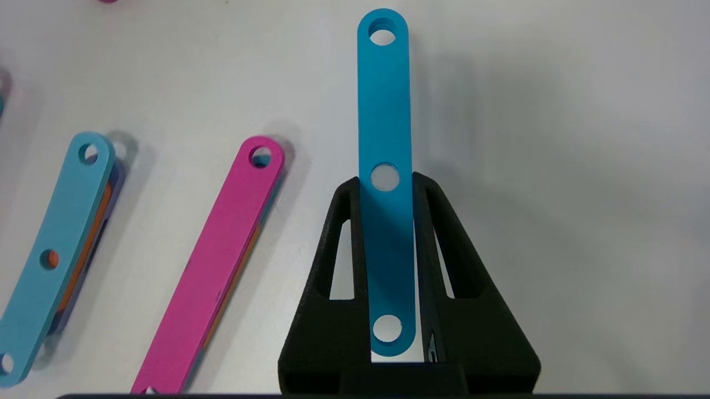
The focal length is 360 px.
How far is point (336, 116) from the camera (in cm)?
15.9
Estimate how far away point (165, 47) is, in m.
0.17
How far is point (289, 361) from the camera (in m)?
0.10
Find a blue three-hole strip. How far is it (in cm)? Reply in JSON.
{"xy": [385, 138], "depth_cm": 16.2}
